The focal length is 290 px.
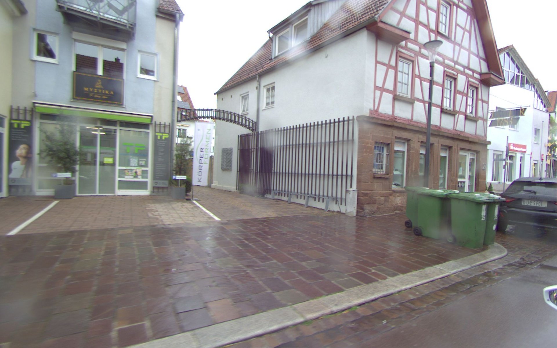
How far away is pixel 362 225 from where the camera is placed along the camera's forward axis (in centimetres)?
907

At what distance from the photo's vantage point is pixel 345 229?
30.0 ft

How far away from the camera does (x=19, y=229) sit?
575 centimetres

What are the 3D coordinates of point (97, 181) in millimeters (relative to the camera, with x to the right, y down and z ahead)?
(-7101, 216, 11069)

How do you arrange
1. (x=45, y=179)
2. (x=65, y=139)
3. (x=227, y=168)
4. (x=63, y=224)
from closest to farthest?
(x=63, y=224) → (x=65, y=139) → (x=45, y=179) → (x=227, y=168)

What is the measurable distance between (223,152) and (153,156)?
5433mm

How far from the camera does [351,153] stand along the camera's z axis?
9.23 meters

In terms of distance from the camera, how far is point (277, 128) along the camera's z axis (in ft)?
40.0

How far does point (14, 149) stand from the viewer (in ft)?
31.5

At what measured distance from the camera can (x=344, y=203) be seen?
9.21 m

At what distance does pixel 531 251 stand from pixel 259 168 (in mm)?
9689

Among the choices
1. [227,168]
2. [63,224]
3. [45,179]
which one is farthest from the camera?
[227,168]

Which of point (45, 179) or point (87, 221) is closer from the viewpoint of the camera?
point (87, 221)

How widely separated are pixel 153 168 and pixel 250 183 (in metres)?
4.24

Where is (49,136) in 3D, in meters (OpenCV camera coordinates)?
(-7.94, -1.31, 9.82)

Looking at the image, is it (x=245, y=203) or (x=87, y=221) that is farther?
(x=245, y=203)

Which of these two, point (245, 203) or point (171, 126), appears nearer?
point (245, 203)

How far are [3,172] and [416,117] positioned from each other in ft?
47.5

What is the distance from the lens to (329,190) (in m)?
9.90

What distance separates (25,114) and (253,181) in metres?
8.73

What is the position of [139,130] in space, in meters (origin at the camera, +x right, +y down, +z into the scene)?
(-5.74, -1.79, 11.60)

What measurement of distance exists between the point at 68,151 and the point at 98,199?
184 centimetres

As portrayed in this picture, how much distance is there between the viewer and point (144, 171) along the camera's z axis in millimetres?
11750
